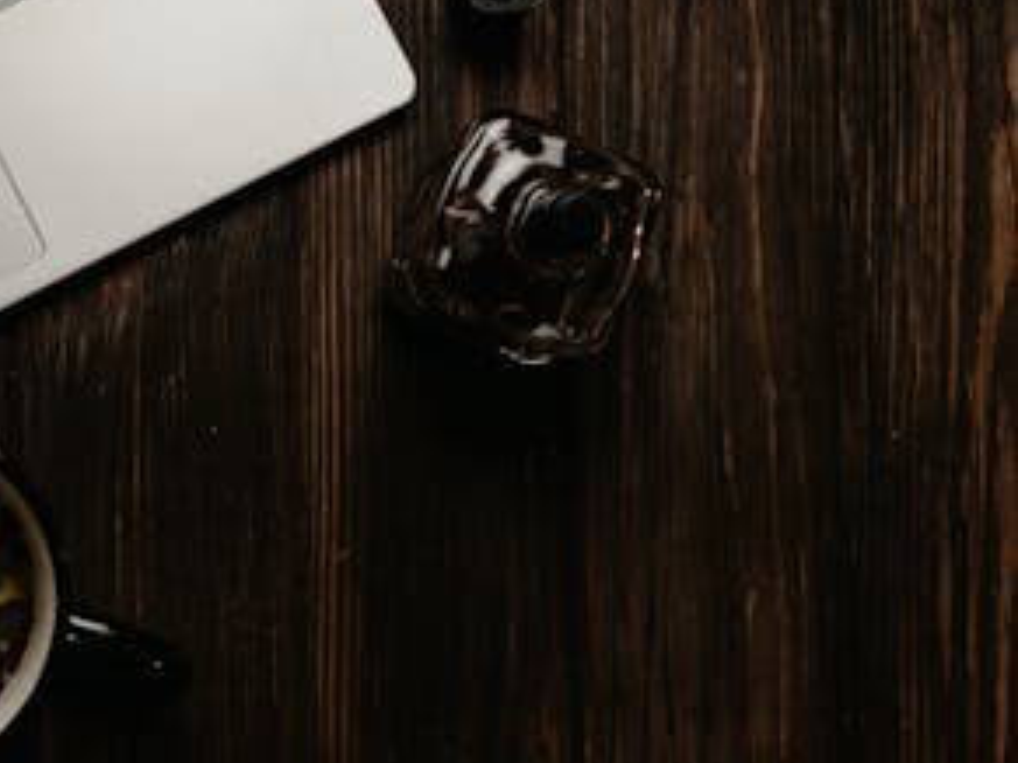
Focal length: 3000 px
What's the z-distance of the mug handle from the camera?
75 cm

